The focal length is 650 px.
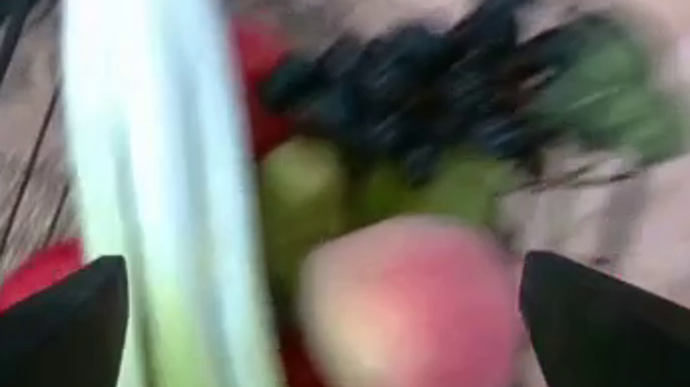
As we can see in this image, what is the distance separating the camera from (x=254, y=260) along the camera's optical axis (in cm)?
21.0

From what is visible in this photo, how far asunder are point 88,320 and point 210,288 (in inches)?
4.72

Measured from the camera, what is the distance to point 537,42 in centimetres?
20.3

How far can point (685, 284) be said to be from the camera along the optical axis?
1.131ft

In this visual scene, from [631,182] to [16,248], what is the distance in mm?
330

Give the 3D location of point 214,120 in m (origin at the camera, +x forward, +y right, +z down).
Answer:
(0.214, -0.044, -0.025)

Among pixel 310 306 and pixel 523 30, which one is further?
pixel 310 306

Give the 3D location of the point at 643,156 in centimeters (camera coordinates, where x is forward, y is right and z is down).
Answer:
(20.2, 8.7, -1.1)

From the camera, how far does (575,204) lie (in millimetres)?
349

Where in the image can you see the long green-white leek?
(152, 186)

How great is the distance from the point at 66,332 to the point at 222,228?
13.0 cm

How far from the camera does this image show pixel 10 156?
0.345 meters

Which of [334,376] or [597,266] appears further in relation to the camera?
[597,266]

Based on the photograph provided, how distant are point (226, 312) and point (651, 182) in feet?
0.808

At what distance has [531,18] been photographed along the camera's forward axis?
0.679ft

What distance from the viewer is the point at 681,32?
358mm

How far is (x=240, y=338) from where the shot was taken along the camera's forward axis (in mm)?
202

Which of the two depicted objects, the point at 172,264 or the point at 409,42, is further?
the point at 409,42
